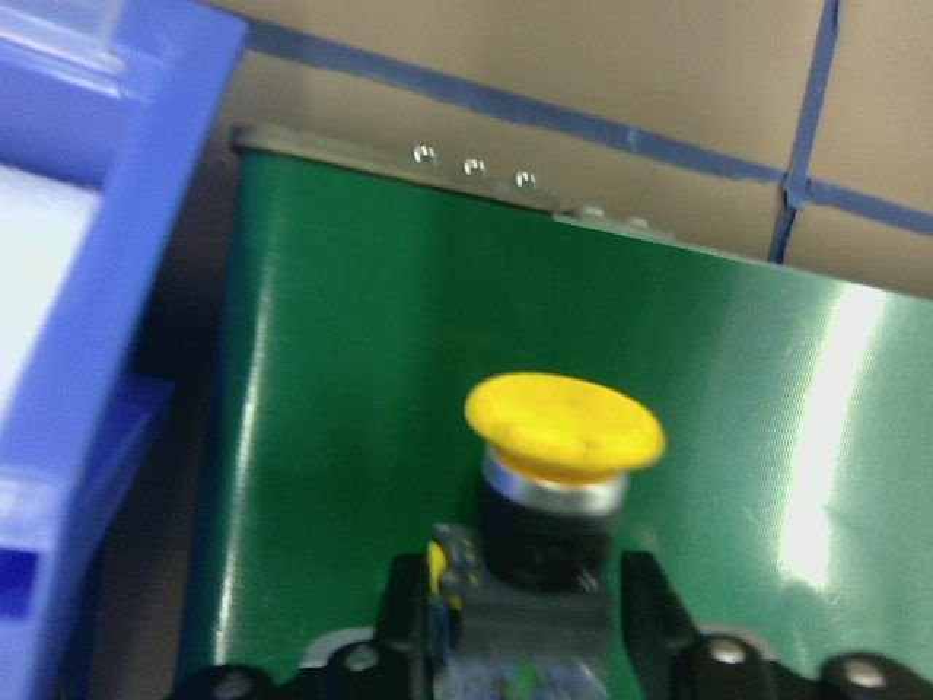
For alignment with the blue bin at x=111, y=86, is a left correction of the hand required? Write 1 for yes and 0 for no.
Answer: 1
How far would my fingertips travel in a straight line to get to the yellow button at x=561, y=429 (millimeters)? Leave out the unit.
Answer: 45
